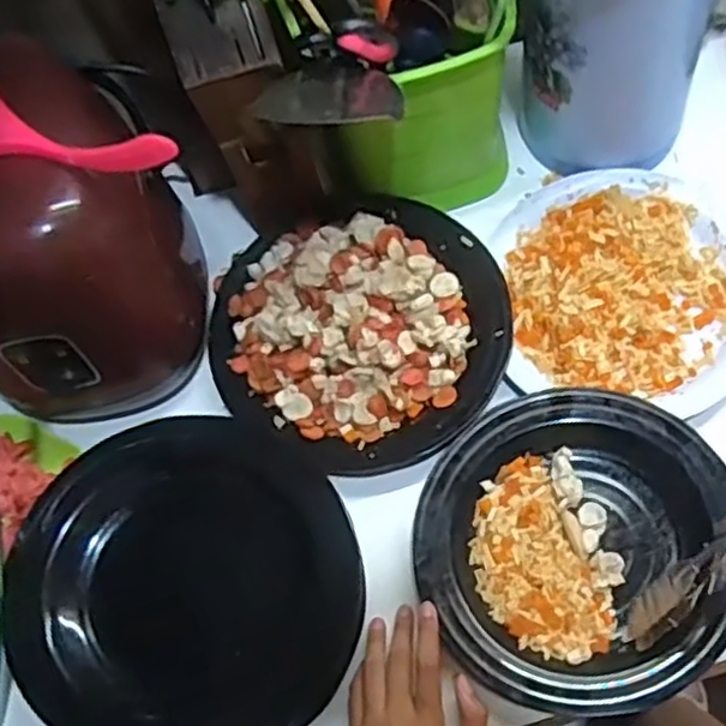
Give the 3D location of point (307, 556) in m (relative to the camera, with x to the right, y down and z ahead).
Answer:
(-0.033, 0.132, 0.518)

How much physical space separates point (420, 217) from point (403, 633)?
1.064ft

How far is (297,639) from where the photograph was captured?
0.50 m

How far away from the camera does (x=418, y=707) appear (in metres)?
0.47

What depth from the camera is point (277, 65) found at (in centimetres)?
54.2

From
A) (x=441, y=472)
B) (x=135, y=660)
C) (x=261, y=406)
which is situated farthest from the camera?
(x=261, y=406)

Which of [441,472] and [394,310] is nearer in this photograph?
[441,472]

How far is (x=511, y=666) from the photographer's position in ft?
1.59

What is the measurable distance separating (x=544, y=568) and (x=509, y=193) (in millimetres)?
324

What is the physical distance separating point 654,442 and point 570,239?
7.16 inches

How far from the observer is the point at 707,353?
581 millimetres

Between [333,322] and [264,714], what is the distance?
281 millimetres

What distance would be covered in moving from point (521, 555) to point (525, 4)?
0.39 meters

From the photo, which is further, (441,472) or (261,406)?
(261,406)

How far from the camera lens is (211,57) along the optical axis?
0.54 meters

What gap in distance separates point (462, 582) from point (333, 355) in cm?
19.4

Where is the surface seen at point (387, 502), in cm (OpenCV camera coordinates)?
(2.1, 10.6, 56.9)

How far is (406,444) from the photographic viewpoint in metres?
0.57

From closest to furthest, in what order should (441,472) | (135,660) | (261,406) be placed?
(135,660) → (441,472) → (261,406)

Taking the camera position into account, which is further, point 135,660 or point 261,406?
point 261,406

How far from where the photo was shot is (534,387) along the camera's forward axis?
58.0 cm

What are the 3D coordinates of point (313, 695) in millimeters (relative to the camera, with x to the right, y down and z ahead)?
(-30, 219, 492)

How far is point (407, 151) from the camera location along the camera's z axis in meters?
0.63
